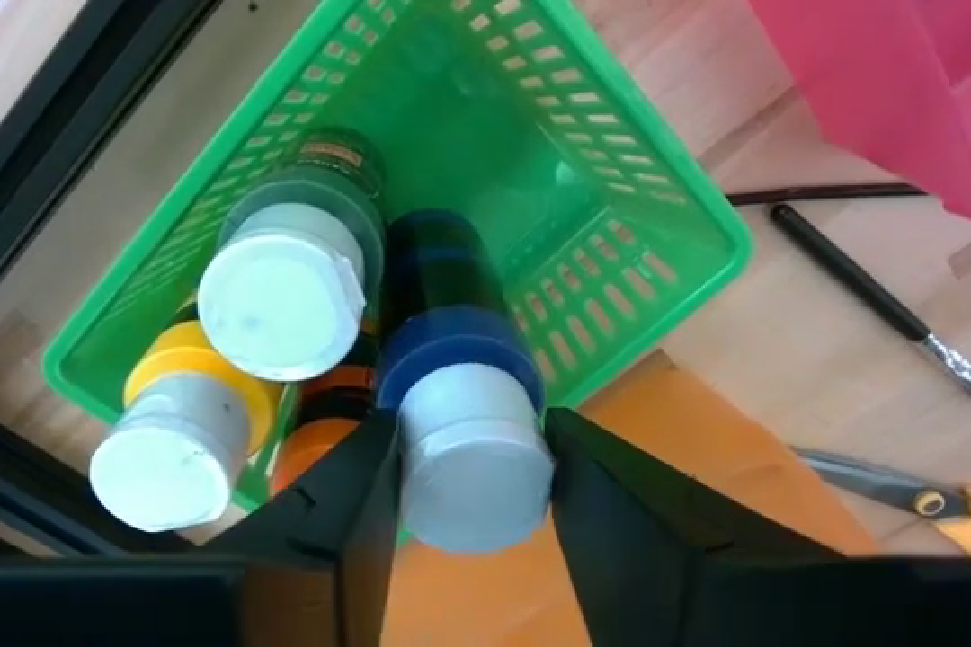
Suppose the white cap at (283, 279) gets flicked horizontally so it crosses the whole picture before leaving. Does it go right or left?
Right
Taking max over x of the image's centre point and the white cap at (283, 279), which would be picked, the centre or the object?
The centre
